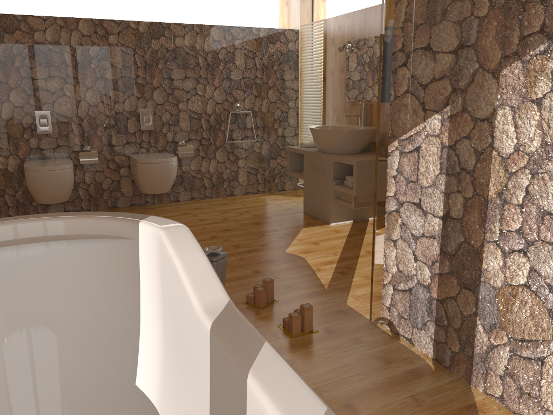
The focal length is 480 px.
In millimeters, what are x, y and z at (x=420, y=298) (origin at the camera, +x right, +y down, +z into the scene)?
(578, 363, 1923)

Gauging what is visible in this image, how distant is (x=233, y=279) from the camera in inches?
110

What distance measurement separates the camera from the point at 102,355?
4.83ft

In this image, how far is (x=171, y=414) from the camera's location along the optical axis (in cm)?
125

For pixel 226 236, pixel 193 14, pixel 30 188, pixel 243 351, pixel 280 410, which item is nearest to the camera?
pixel 280 410

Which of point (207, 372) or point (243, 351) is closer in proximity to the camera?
point (243, 351)

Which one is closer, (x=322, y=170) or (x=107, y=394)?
(x=107, y=394)

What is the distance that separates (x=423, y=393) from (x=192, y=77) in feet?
12.3

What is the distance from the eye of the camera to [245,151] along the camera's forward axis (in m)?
5.04

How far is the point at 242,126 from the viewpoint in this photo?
4964 mm

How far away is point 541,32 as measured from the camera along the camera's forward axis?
4.41 ft

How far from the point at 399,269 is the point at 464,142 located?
630 mm

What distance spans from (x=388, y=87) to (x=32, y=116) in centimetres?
336

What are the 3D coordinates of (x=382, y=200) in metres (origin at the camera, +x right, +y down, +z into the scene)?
(0.46, -0.03, 2.08)

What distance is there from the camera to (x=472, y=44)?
1.56 m

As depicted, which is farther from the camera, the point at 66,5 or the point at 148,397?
the point at 66,5

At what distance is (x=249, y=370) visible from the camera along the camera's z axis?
812mm

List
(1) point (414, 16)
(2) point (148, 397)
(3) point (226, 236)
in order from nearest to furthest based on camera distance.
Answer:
(2) point (148, 397), (1) point (414, 16), (3) point (226, 236)

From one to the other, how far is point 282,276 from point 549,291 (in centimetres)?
163

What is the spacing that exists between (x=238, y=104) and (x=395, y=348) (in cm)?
341

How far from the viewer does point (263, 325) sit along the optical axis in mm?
2244

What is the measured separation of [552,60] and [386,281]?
111 centimetres

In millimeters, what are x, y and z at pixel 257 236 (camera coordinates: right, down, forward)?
(-146, 220, 3648)
